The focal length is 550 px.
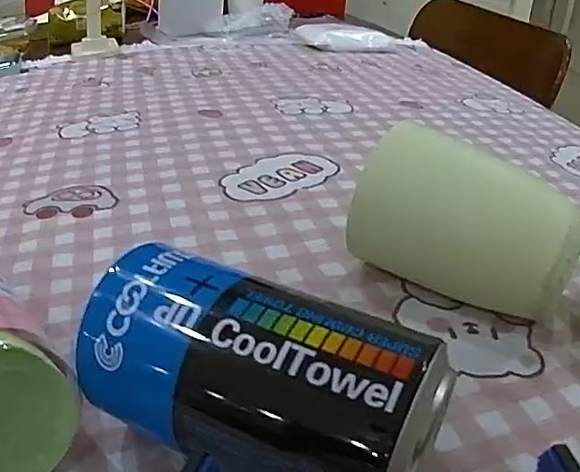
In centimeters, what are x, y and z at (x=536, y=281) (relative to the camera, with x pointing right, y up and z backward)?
(10.8, -1.8, -22.5)

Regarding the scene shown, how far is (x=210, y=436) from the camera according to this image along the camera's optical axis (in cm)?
14.9

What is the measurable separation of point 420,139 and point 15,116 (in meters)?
0.44

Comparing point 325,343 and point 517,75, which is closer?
point 325,343

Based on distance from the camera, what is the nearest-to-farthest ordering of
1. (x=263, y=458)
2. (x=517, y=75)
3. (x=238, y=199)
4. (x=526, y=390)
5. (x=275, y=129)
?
1. (x=263, y=458)
2. (x=526, y=390)
3. (x=238, y=199)
4. (x=275, y=129)
5. (x=517, y=75)

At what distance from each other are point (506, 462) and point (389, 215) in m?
0.12

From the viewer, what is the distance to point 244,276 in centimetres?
17.5

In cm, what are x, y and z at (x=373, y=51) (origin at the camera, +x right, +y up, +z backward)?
(11.7, 28.1, -79.3)

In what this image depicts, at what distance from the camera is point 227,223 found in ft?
1.09

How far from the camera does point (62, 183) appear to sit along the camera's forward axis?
1.240 feet

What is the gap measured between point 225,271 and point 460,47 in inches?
37.07

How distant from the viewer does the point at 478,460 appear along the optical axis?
0.19 meters

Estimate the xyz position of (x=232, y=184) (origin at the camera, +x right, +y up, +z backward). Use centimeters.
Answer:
(-4.0, 3.6, -37.8)

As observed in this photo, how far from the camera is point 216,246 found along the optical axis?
309 millimetres

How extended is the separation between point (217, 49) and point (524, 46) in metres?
0.50

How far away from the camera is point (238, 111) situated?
51.4cm

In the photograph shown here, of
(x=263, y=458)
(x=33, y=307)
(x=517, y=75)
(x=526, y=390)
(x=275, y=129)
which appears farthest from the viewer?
(x=517, y=75)

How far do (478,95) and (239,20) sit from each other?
1.347 feet

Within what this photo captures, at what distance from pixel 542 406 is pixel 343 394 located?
123 mm

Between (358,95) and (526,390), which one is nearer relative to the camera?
(526,390)

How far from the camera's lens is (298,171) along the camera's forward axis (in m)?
0.40

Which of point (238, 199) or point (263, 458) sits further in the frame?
point (238, 199)

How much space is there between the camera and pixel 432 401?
0.14 metres
